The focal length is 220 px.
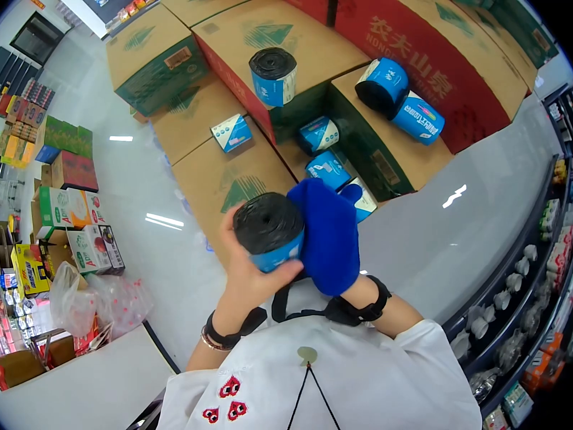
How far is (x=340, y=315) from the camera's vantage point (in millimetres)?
321

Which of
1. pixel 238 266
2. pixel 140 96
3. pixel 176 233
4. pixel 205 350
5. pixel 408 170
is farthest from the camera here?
pixel 176 233

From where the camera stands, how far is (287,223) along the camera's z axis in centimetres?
22.8

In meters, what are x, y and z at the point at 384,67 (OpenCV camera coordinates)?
(0.177, -0.257, 0.295)

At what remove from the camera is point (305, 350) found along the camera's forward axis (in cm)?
26.8

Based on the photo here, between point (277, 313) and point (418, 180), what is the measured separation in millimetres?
381

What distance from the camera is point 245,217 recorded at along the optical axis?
9.28 inches

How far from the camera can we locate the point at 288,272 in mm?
242

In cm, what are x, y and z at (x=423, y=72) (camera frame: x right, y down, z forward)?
(25.6, -25.9, 28.0)

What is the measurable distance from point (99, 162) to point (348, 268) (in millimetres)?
2432

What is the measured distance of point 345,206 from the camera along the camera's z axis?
24.1cm

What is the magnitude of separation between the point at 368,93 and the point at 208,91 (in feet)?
1.57

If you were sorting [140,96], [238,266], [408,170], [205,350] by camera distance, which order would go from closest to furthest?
[238,266] → [205,350] → [408,170] → [140,96]

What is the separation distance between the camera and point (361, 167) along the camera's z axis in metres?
0.50

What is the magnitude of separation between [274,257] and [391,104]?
0.32 meters

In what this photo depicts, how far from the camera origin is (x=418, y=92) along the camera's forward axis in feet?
1.06

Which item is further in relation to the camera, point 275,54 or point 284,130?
point 284,130

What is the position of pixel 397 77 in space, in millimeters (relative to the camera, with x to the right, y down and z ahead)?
(198, -239, 293)

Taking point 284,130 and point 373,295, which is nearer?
point 373,295

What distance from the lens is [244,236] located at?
0.22 metres

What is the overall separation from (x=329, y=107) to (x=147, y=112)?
1.807 ft

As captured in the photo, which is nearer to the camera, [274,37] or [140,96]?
[274,37]

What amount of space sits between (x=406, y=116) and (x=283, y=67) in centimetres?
21.2
